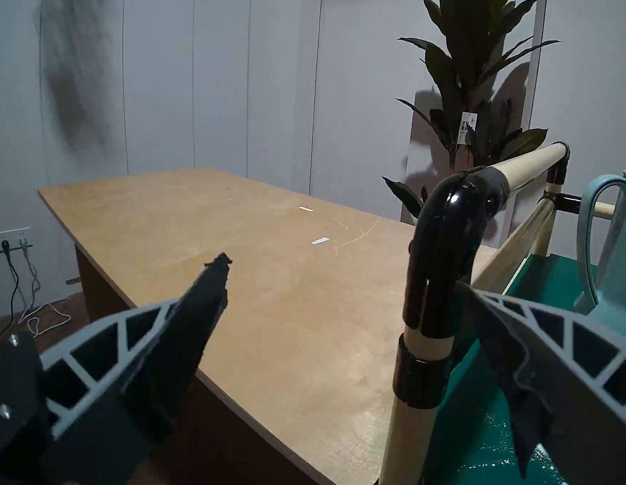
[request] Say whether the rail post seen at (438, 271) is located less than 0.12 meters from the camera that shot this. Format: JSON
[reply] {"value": false}
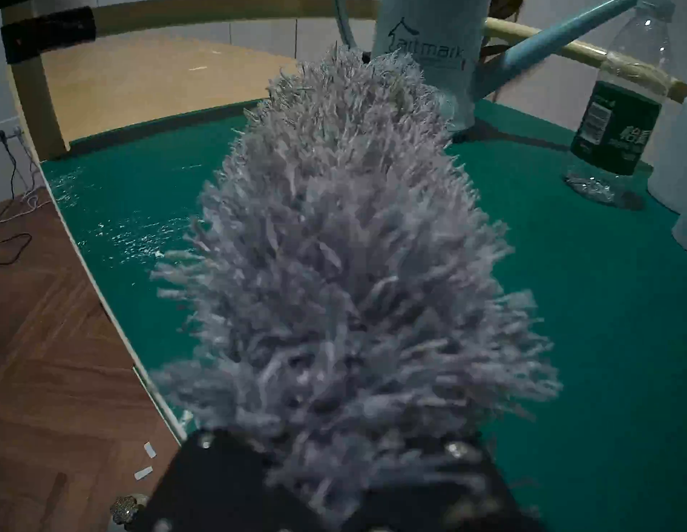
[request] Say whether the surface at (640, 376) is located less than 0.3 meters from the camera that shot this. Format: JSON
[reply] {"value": true}
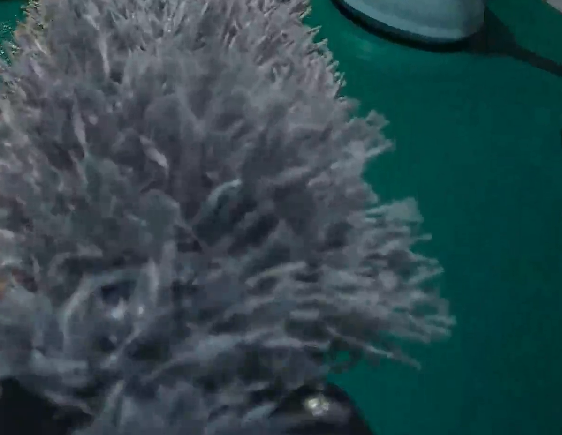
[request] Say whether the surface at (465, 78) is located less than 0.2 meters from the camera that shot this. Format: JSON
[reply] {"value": false}
